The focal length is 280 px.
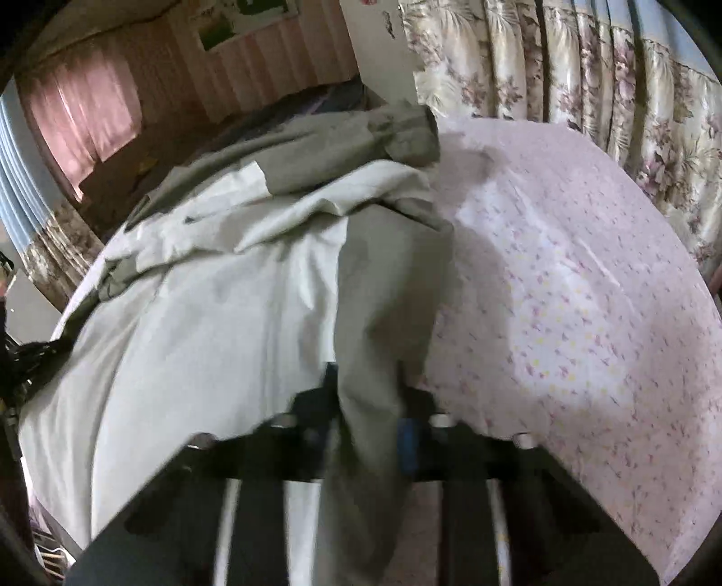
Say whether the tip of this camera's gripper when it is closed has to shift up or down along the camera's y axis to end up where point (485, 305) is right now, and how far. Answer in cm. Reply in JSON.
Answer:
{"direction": "up", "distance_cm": 3.2}

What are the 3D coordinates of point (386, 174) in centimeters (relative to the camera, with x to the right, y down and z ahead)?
(1.6, -8.3, 17.5)

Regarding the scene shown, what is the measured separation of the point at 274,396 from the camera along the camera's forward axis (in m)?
0.132

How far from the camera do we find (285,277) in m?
0.182

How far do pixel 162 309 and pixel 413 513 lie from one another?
0.230 meters

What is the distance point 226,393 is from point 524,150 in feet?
1.215

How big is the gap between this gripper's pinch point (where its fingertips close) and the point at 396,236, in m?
0.071

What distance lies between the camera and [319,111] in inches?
53.63

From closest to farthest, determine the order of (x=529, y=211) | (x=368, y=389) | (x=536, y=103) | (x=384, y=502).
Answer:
1. (x=384, y=502)
2. (x=368, y=389)
3. (x=529, y=211)
4. (x=536, y=103)

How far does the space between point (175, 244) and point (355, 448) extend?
235mm

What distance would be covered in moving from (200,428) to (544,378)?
185mm

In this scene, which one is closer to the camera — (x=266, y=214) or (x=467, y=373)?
(x=467, y=373)

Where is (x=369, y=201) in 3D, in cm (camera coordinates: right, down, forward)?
(0.4, -6.5, 18.4)

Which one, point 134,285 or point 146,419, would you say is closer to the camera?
point 146,419

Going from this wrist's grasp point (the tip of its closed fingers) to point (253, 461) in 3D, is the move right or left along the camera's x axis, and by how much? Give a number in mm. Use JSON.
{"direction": "left", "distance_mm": 30}

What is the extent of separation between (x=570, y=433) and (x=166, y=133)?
11.781ft

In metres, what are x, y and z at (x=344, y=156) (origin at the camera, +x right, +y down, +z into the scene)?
(-0.014, -0.110, 0.198)

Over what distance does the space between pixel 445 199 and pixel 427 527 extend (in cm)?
22.9

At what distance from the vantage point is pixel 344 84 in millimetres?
1978

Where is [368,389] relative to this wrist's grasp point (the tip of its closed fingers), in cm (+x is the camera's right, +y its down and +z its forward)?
(0.1, -0.3, -3.2)

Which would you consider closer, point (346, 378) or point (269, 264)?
point (346, 378)

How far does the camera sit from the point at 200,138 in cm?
210.9

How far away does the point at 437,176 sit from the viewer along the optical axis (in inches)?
9.78

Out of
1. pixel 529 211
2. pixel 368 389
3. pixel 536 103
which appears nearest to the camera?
pixel 368 389

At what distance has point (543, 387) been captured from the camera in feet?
0.363

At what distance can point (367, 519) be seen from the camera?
71 millimetres

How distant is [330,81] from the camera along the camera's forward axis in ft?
7.556
